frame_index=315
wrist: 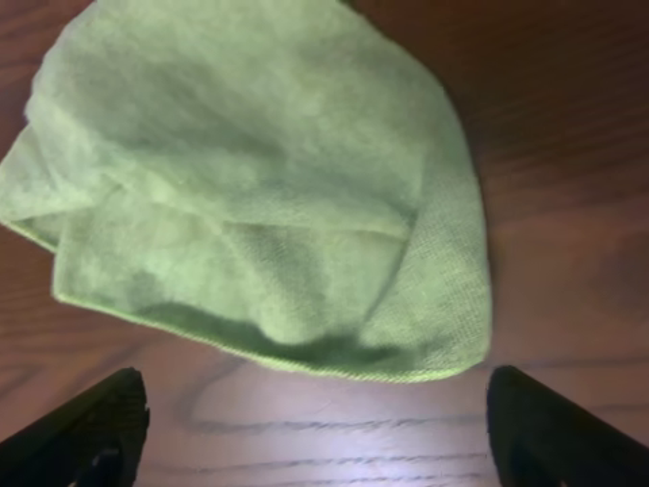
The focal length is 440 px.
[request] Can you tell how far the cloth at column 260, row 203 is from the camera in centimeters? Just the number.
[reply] 20.4
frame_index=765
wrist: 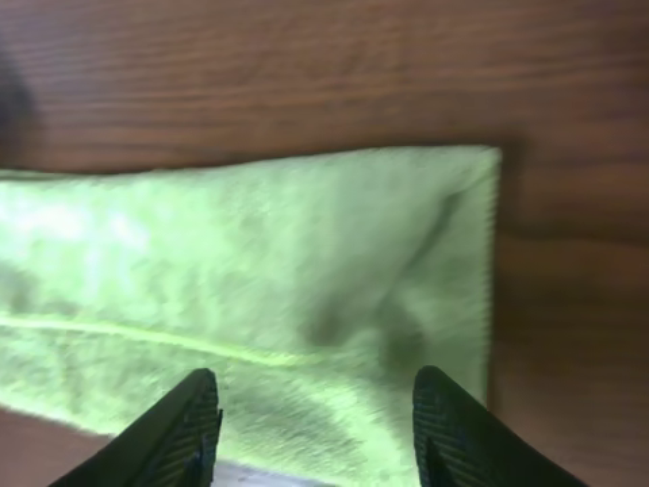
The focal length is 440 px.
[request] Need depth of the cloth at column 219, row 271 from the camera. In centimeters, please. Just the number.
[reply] 16.8
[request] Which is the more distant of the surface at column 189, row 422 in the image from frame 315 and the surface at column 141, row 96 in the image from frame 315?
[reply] surface at column 189, row 422 in the image from frame 315
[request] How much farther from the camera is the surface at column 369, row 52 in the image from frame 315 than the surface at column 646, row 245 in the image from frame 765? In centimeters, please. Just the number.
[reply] 7.0
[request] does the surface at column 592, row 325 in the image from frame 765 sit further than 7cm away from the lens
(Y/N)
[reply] Y
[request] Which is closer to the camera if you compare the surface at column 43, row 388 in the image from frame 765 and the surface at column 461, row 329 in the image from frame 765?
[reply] surface at column 461, row 329 in the image from frame 765
